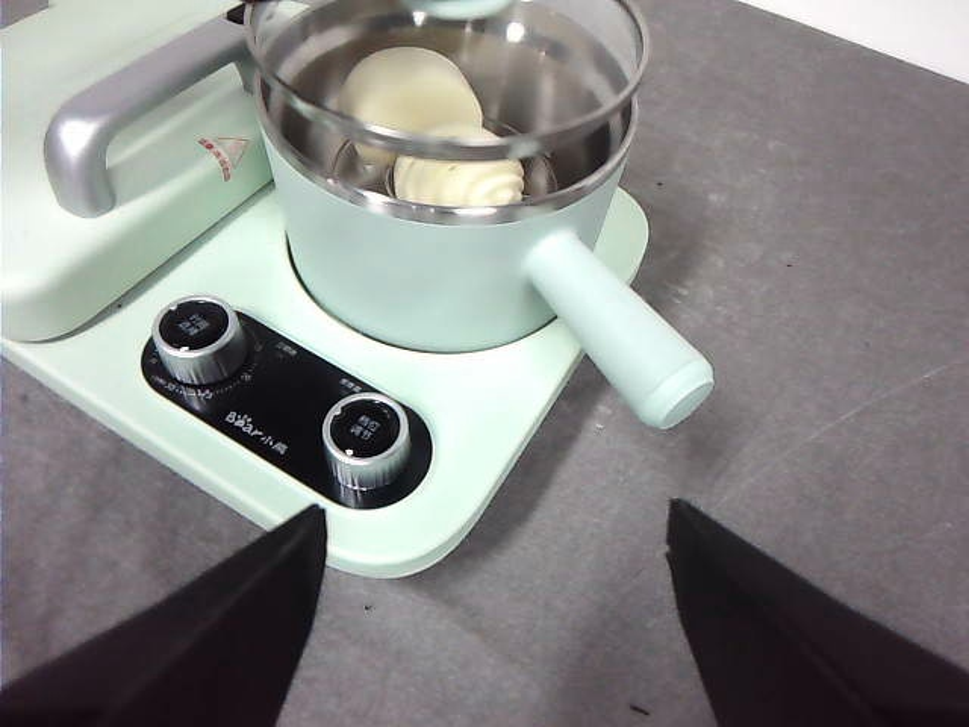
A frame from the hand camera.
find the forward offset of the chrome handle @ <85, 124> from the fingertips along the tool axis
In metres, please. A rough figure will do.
0.18
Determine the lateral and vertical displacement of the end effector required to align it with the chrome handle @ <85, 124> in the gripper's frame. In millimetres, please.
left: 162 and up: 61
